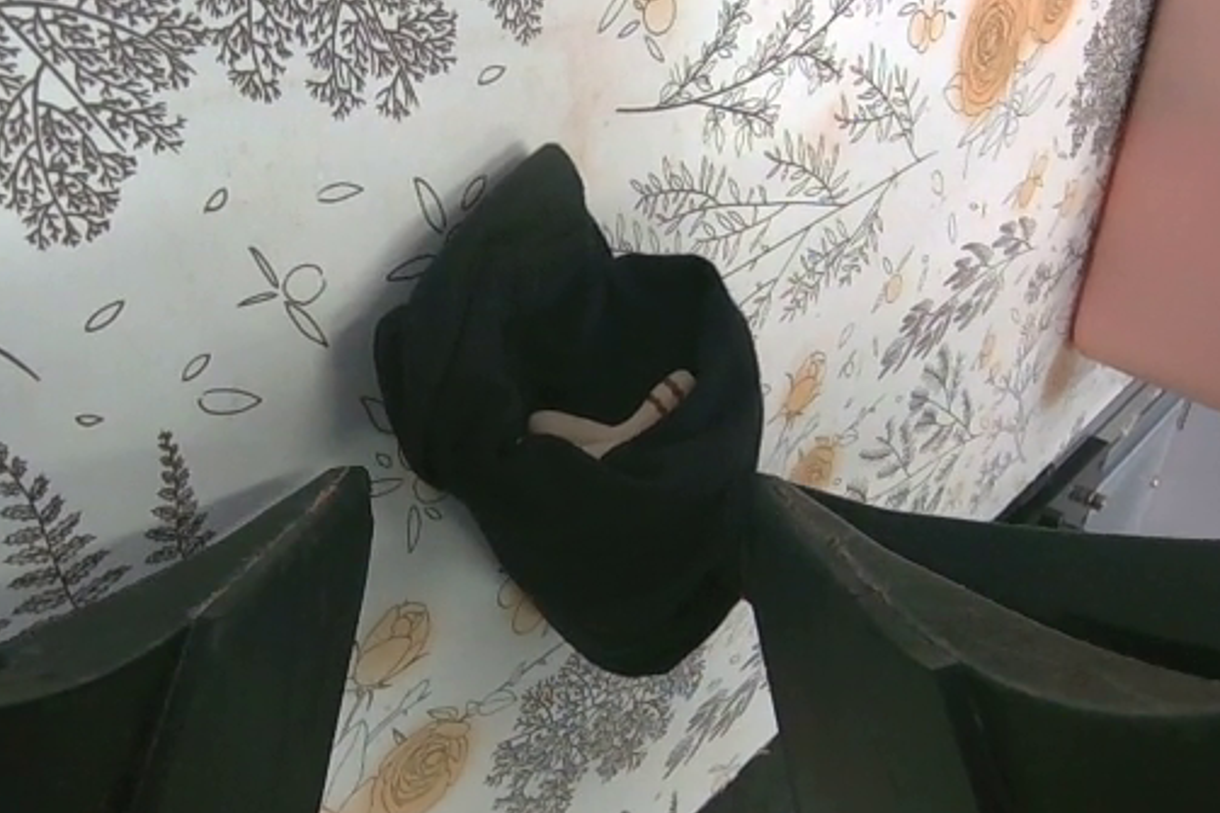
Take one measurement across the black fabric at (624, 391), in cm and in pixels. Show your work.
Actual size ≈ 6.1 cm
Edges: (477, 522), (730, 298)
Size in pixels = √((730 - 477)² + (522 - 298)²) = 338 px
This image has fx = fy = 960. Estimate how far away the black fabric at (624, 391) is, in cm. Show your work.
Depth = focal length · actual size / size in pixels = 960 · 6.1 / 338 = 17.3 cm
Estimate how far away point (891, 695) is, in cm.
8.4
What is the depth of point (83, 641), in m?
0.081
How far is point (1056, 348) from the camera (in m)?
0.425
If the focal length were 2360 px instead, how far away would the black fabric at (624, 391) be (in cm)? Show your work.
Depth = focal length · actual size / size in pixels = 2360 · 6.1 / 338 = 42.6 cm
